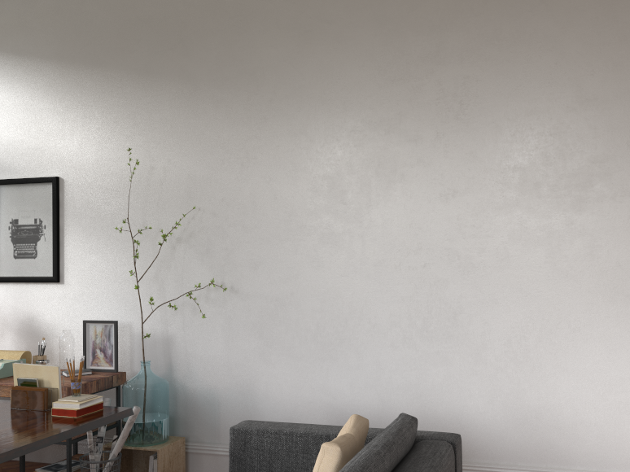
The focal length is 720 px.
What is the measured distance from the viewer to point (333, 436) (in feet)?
12.2

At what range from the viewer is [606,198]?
14.2 feet

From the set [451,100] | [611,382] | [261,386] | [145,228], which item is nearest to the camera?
[611,382]

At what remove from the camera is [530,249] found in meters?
4.46

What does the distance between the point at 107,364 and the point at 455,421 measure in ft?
8.23

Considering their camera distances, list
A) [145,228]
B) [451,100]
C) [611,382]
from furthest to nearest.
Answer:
[145,228], [451,100], [611,382]

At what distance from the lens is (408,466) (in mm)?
3089

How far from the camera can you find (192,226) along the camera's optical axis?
527cm

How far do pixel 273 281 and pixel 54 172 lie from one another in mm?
2002

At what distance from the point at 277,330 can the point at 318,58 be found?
6.24 ft

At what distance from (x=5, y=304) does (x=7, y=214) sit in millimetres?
714

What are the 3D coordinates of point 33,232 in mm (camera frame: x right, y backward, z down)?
(-2183, -5723, -27)

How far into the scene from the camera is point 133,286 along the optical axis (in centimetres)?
543

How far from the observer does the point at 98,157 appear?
18.2ft

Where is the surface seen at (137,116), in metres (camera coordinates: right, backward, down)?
(-1.32, -5.45, -0.89)

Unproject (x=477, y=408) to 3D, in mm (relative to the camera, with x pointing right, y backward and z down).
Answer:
(1038, -4552, 1101)

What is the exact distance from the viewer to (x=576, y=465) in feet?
14.2

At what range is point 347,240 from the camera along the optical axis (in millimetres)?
4874

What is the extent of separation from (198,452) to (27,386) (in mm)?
1580

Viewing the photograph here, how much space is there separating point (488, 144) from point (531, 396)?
1.61 m

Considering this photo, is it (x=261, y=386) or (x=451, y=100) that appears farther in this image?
(x=261, y=386)

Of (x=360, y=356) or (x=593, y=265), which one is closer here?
(x=593, y=265)

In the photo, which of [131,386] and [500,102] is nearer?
[500,102]
